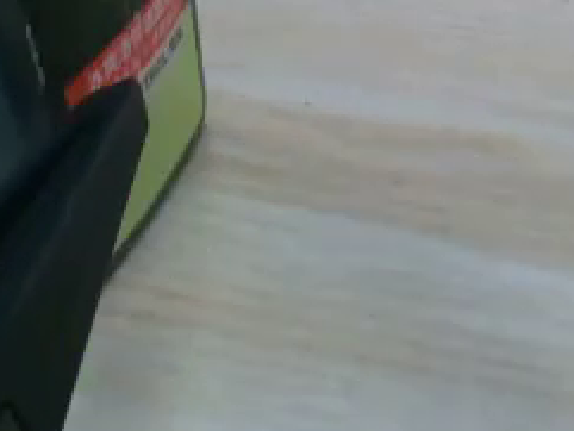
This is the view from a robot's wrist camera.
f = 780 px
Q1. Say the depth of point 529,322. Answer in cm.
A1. Around 15.8 cm.

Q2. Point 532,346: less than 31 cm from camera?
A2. Yes.

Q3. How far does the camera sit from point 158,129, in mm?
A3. Around 168 mm.

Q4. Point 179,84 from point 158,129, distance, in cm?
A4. Around 1.2 cm.

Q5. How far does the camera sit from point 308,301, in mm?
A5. Around 166 mm.

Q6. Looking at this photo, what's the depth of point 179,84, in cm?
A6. Around 17.2 cm.

